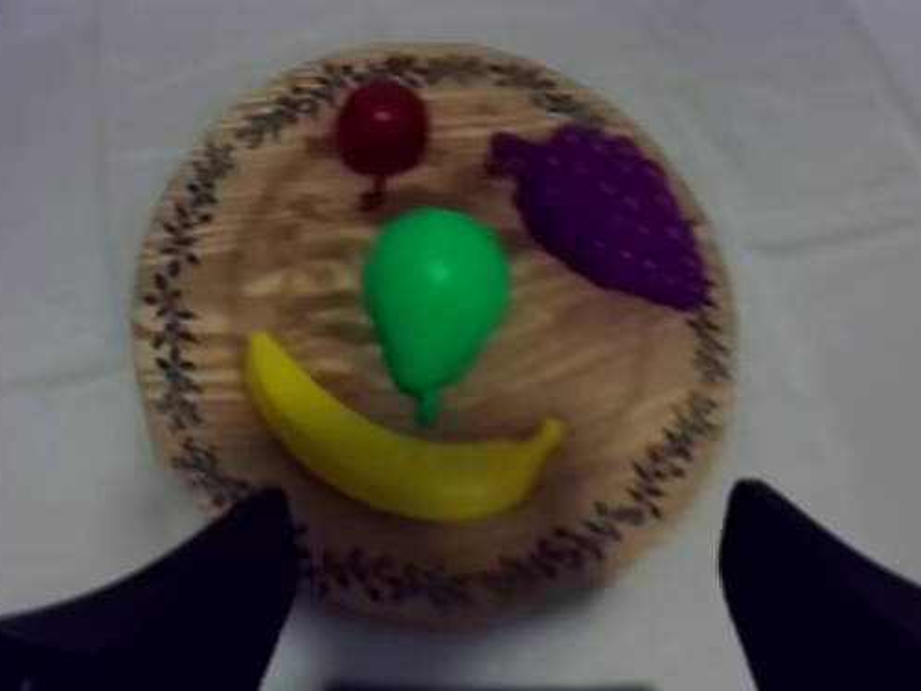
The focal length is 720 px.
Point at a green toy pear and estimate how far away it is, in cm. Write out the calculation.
Position in the image: (436, 265)
Edges: (385, 359), (476, 221)
Size in pixels = sqrt((476 - 385)**2 + (359 - 221)**2) = 165 px
Actual size ~ 7.1 cm
Depth = focal length * actual size / size in pixels = 720 * 7.1 / 165 = 31.0 cm
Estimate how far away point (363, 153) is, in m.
0.33
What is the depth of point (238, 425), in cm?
29.6
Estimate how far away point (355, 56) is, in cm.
36.6
